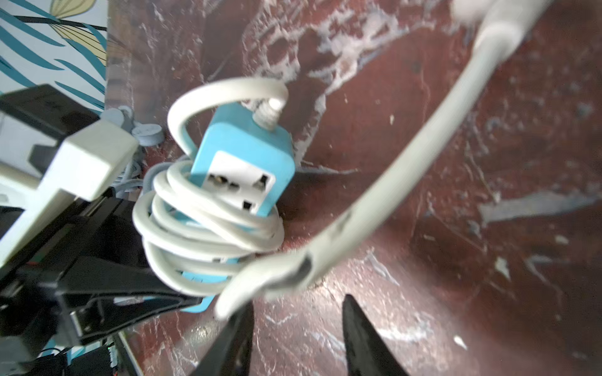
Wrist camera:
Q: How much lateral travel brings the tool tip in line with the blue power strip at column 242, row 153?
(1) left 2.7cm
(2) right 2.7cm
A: (1) left 2.7cm
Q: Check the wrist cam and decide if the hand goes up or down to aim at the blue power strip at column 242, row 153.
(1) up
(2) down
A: (1) up
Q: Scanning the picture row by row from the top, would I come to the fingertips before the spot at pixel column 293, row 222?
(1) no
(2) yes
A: (1) no
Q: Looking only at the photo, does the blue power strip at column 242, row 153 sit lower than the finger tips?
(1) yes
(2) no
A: (2) no
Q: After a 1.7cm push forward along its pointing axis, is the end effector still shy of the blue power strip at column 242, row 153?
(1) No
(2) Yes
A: (2) Yes
